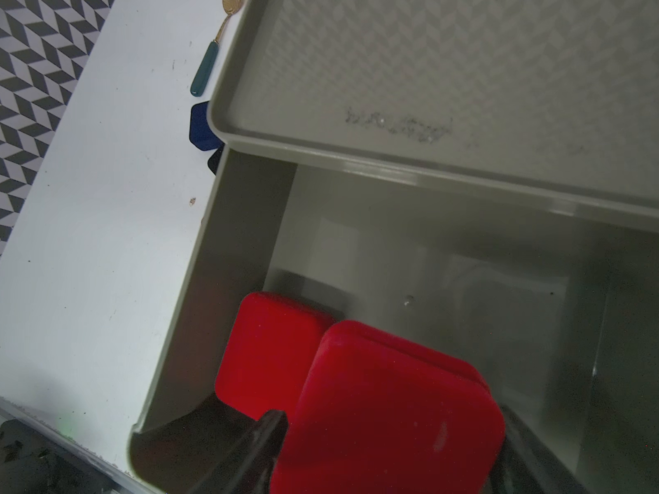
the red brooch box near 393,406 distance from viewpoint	2.8 inches
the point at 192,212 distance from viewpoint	16.2 inches
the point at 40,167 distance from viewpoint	21.3 inches
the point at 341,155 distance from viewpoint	4.2 inches
